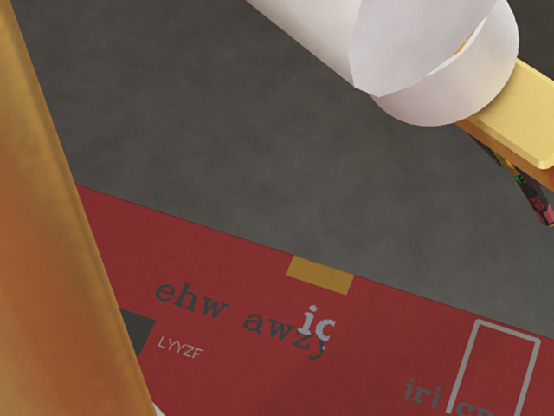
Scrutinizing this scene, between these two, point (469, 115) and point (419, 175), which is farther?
point (419, 175)

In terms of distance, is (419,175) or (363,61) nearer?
(363,61)

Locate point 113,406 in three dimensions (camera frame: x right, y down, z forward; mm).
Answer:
(-52, 64, 380)

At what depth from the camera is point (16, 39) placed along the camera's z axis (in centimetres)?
25.8

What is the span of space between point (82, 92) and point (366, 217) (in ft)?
1.70

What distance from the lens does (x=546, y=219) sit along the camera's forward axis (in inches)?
28.22

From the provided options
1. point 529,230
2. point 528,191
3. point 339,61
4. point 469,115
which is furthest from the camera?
point 529,230

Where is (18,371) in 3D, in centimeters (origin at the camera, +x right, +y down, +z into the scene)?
(-7.1, 4.5, 32.2)

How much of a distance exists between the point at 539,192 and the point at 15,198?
454mm

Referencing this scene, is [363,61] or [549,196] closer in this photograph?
[363,61]

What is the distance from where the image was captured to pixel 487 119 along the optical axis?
0.49 meters

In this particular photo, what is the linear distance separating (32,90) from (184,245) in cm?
54.0

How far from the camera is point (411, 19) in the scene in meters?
0.38

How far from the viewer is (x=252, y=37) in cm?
200.2

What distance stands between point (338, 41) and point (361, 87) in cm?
2.5

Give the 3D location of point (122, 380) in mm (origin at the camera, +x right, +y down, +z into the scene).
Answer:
(-50, 56, 384)

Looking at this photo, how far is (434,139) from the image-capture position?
188.0 cm

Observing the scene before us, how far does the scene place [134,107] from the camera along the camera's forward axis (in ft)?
6.29

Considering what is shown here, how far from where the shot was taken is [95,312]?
342 mm

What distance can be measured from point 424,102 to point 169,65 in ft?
5.02

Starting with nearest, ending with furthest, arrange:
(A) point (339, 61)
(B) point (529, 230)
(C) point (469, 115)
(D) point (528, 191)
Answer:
(A) point (339, 61), (C) point (469, 115), (D) point (528, 191), (B) point (529, 230)

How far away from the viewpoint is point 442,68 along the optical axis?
1.461 ft

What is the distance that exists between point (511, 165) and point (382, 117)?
129.5cm
